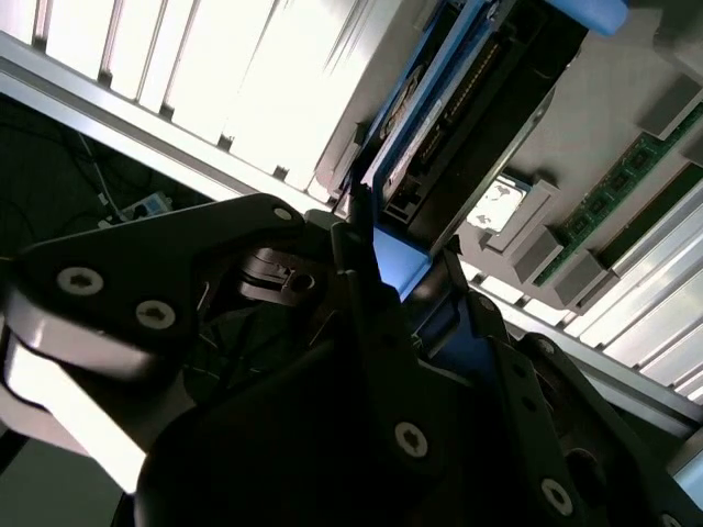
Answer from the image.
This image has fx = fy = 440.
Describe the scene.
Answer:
A black mechanical gripper with visible screws fills the lower part of the view, its fingers reaching toward a blue and black component. Behind it are a grey surface with green circuit boards in grey holders, metal rails and bright slatted areas. Dark space with some cables shows at the left.
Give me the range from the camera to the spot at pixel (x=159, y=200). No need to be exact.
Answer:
The estimated depth of the spot at pixel (x=159, y=200) from the camera is 120 cm.
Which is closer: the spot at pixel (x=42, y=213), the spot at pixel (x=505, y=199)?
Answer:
Between the spot at pixel (x=42, y=213) and the spot at pixel (x=505, y=199), the one that comes first in depth is the spot at pixel (x=505, y=199).
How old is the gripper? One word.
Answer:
Unknown
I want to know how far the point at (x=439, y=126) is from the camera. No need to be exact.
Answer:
The point at (x=439, y=126) sits 12 cm from the camera.
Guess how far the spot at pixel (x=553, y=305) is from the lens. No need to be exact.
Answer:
The distance between the lens and the spot at pixel (x=553, y=305) is 31 cm.
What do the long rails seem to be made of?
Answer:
Metal, likely aluminium
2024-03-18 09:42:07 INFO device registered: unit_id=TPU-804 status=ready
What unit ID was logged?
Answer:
TPU-804
